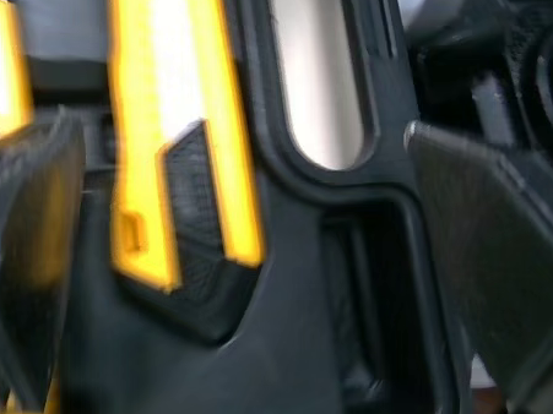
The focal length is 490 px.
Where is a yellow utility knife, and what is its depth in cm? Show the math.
Location: (185, 214)
Opposite edges: (113, 106), (241, 102)
Span in the image = √((241 - 113)² + (106 - 102)²) = 128 px
Actual span ≈ 3.7 cm
Depth = focal length · actual span / span in the image = 490 · 3.7 / 128 = 14.2 cm
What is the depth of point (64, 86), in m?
0.132
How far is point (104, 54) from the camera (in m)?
0.137
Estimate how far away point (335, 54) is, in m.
0.164
